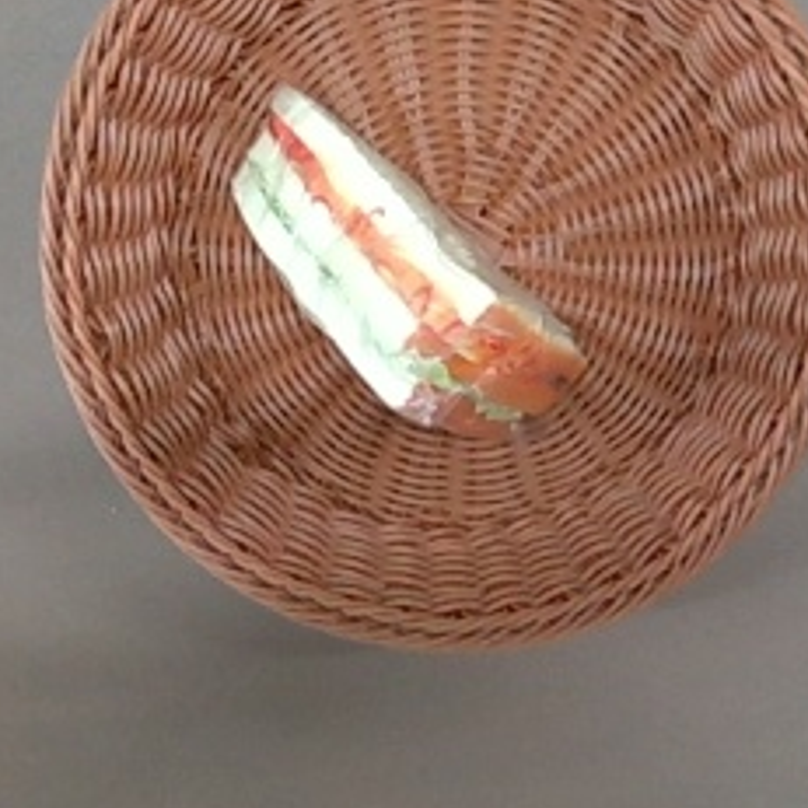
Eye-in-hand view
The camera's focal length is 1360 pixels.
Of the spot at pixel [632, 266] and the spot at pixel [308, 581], the spot at pixel [632, 266] is lower.
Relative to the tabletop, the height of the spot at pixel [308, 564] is 4.5 cm.
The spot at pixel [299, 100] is 3.5 cm above the tabletop.
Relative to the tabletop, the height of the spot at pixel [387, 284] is 11.0 cm.
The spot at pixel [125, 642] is 0.0 cm above the tabletop.
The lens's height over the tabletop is 54.3 cm.
